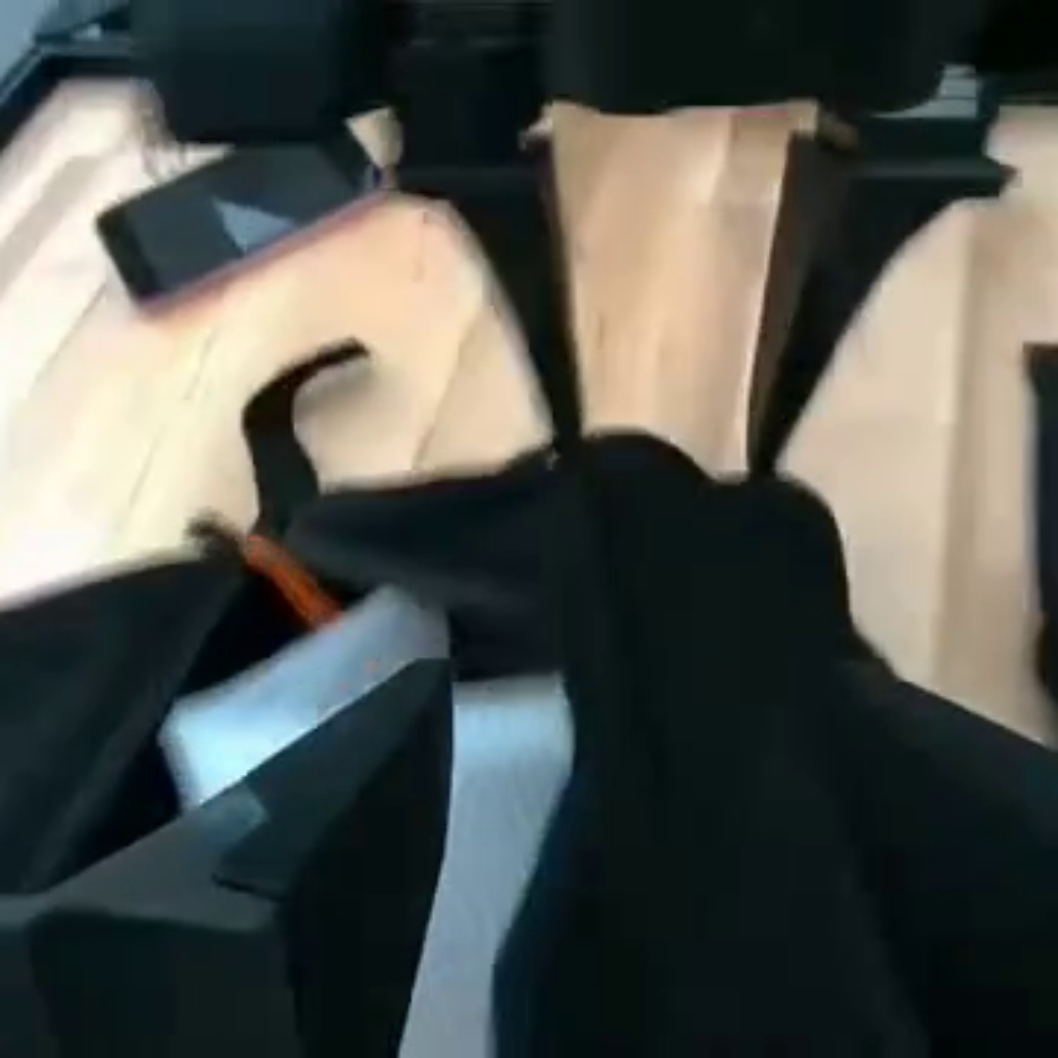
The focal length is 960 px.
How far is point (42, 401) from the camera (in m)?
0.481
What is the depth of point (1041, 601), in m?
0.353
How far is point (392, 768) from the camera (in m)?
0.076
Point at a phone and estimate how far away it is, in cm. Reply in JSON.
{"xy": [268, 192], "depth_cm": 51.7}
